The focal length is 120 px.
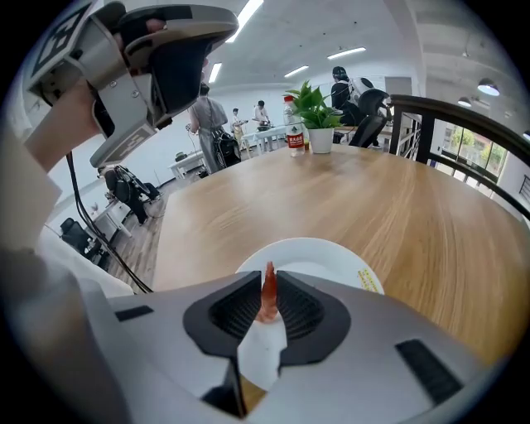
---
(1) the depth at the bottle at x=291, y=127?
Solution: About 0.408 meters
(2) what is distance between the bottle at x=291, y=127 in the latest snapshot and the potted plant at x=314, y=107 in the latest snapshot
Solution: About 0.118 meters
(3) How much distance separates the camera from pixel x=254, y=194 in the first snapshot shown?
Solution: About 0.304 meters
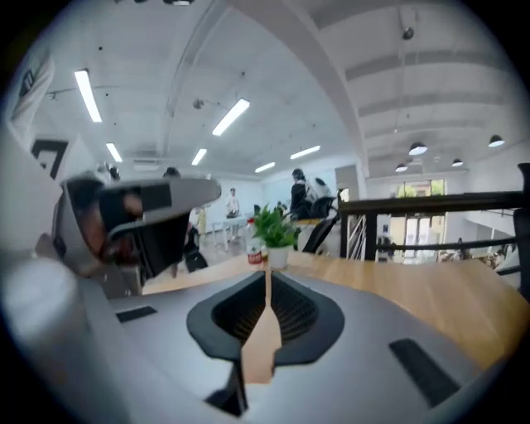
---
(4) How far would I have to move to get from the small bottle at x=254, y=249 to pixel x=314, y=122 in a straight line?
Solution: About 4.655 meters
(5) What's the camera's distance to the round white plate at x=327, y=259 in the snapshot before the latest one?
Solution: About 0.132 meters
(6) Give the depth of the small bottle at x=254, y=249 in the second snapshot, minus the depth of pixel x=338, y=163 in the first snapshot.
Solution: 0.142 meters
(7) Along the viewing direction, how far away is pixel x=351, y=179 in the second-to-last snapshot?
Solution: About 0.270 meters
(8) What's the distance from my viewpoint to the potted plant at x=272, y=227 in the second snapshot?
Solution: About 0.542 meters
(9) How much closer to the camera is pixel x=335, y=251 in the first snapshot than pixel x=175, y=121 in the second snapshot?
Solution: 2.487 meters
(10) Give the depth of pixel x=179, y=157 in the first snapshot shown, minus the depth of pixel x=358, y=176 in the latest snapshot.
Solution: -2.056 meters
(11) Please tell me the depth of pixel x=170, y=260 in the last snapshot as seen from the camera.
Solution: About 0.123 meters
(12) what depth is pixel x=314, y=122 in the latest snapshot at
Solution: About 3.570 meters
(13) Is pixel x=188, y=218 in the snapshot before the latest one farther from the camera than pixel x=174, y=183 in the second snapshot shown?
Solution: Yes
